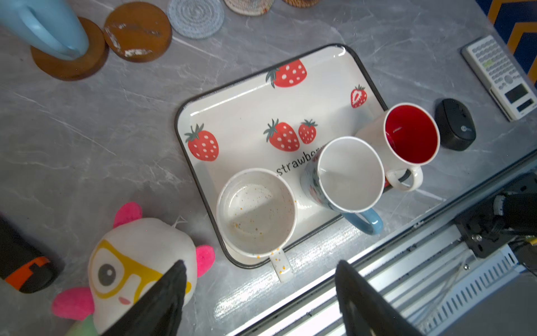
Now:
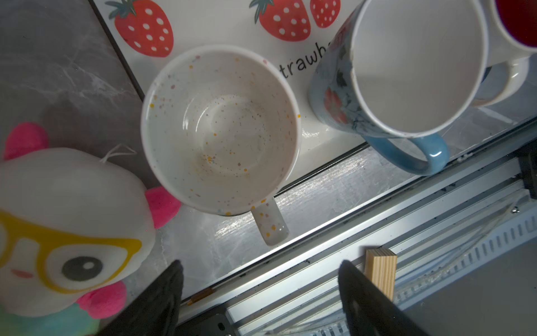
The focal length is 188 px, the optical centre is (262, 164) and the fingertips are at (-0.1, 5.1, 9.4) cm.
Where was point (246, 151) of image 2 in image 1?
[261, 219]
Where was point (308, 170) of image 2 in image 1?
[304, 233]
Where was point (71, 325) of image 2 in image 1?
out of view
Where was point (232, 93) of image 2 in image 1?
[253, 183]
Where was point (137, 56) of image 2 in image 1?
[197, 161]
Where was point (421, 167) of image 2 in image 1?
[370, 230]
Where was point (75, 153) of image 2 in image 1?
[159, 221]
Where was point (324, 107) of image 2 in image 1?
[310, 193]
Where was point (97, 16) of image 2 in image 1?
[178, 140]
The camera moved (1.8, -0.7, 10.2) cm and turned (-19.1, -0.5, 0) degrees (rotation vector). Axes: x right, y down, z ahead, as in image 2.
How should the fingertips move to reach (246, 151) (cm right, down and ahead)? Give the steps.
Same point in image 1: (261, 219)
Lens distortion: small
With the camera's turn undone = (261, 219) rotated by (19.1, 0.5, 0) degrees = (263, 155)
Parallax in x = 263 - 246 = 17 px
Pixels from centre = 263 - 262 = 1 px
Depth = (focal length × move right - pixels from centre × move ahead) / parallax = (188 × 1.8 - 1 × 10.2) / 17 = (338.4 - 10.2) / 17 = 328.2 / 17 = 19.3 cm
Right of the camera = (x - centre x) × depth / focal length = (246 - 262) × 19.3 / 188 = -1.6 cm
Down from the camera = (y - centre y) × depth / focal length = (151 - 164) × 19.3 / 188 = -1.3 cm
From the fingertips = (right, down, depth) - fingertips = (-1.6, -1.3, 19.3) - (-0.1, 5.1, 9.4) = (-1.5, -6.4, 9.9) cm
Is that point where the fingertips would close? no
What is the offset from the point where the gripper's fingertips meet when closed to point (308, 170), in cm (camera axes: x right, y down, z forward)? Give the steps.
Same point in image 1: (304, 233)
Lens distortion: small
With the camera's turn undone = (304, 233) rotated by (19.1, 0.5, 0) degrees = (303, 168)
Parallax in x = 303 - 308 = -5 px, too small to triangulate
Estimated depth ≈ 21.0 cm
Right of the camera = (x - centre x) × depth / focal length = (308 - 262) × 21.0 / 188 = 5.1 cm
Down from the camera = (y - centre y) × depth / focal length = (170 - 164) × 21.0 / 188 = 0.7 cm
From the fingertips = (right, down, depth) - fingertips = (5.1, 0.7, 21.0) - (-0.1, 5.1, 9.4) = (5.2, -4.4, 11.6) cm
Is that point where the fingertips would close? no
